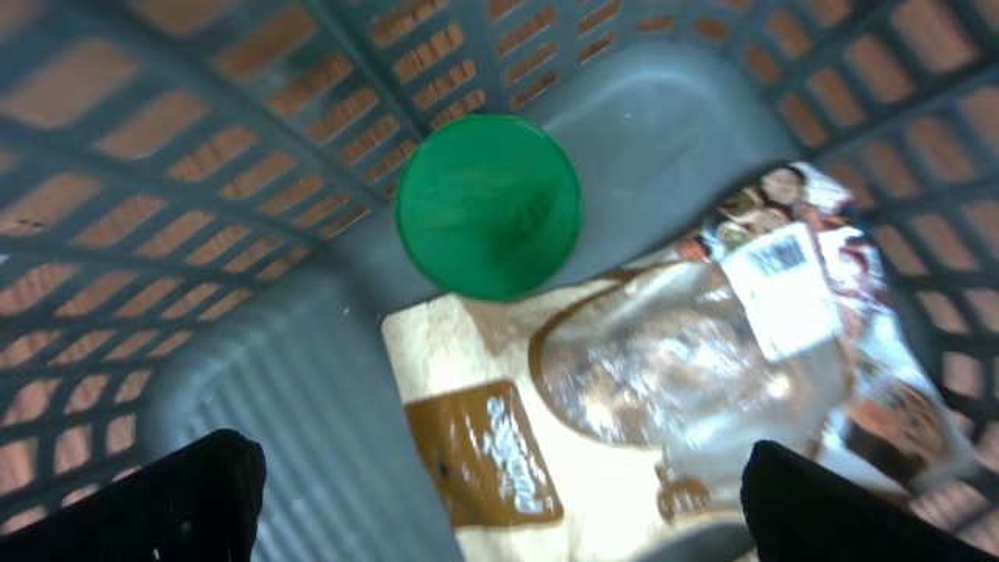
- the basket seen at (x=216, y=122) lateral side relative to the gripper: left
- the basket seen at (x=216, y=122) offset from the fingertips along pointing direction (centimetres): 7
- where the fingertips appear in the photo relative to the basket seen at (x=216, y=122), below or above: below
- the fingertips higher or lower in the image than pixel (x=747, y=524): higher
